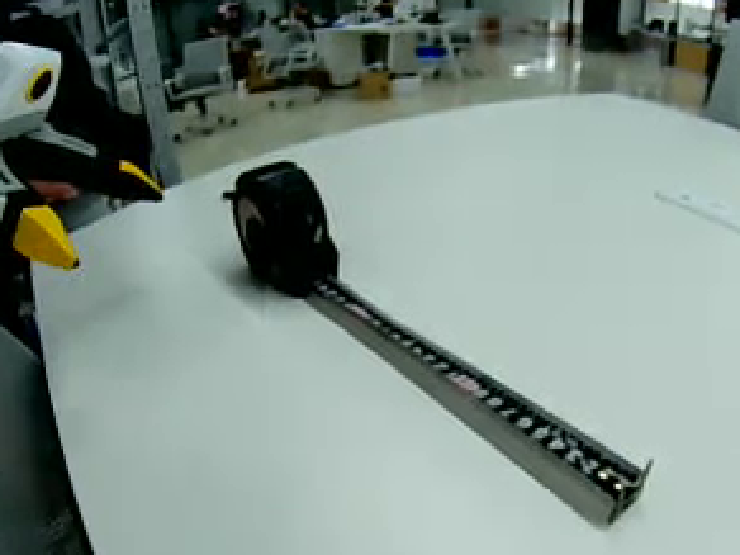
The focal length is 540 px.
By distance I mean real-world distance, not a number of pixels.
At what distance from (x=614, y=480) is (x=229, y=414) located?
0.192m

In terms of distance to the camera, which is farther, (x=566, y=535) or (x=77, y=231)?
(x=77, y=231)

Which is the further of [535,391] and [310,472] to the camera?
[535,391]

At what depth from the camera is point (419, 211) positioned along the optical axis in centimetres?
46.8

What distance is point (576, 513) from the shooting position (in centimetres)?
19.8

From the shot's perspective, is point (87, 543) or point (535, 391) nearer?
point (87, 543)

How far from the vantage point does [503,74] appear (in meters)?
4.850

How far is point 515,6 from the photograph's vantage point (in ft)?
18.371

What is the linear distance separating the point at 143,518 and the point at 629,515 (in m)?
0.220

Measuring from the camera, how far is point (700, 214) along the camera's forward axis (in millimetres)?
468

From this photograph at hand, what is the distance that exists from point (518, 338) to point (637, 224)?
220 millimetres

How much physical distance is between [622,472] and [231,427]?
19.0cm

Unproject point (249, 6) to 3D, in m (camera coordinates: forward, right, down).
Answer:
(5.330, -1.374, -3.057)

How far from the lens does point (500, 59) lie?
5228mm

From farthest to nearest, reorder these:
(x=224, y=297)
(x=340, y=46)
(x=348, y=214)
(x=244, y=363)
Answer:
(x=340, y=46)
(x=348, y=214)
(x=224, y=297)
(x=244, y=363)

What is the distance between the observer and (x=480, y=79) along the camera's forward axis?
4717mm

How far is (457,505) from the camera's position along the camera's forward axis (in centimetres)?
20.8

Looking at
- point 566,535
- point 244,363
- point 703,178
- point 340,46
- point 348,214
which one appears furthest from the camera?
point 340,46

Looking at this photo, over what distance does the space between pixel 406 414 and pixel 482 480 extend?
2.15 inches

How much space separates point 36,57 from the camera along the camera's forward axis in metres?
0.297

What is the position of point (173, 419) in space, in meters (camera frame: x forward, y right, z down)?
(0.270, -0.108, 0.072)

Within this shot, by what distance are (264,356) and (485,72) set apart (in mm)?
5204

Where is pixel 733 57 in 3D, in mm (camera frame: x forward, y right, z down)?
(941, 773, -556)
